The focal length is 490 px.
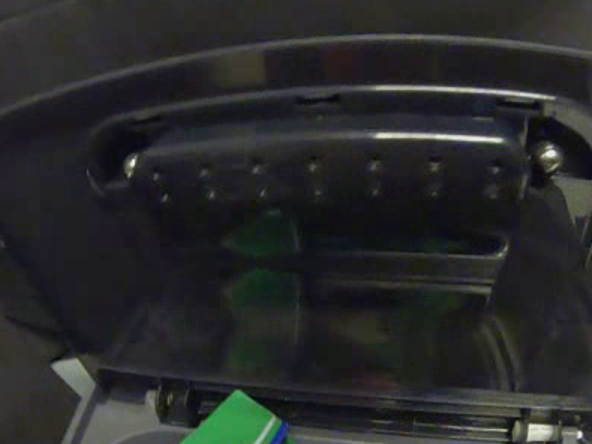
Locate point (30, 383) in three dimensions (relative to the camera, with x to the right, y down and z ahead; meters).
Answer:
(-0.183, 0.118, 0.284)

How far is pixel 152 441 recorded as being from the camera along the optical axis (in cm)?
24.0

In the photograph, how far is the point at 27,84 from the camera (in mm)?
634

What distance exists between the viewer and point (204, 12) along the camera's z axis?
1.845ft

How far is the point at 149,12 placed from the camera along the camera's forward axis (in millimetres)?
562

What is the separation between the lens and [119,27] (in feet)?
1.89

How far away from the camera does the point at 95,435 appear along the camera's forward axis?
24.3 cm

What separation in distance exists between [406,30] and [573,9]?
0.22 meters

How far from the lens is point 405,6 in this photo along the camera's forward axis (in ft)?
1.75

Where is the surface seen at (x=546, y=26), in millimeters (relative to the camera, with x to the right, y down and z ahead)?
(310, -303, 518)

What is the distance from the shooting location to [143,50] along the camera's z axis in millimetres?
600

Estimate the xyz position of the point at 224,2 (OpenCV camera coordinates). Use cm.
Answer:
(-8.1, -31.9, 55.0)

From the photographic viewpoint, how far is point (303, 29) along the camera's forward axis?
0.57 metres
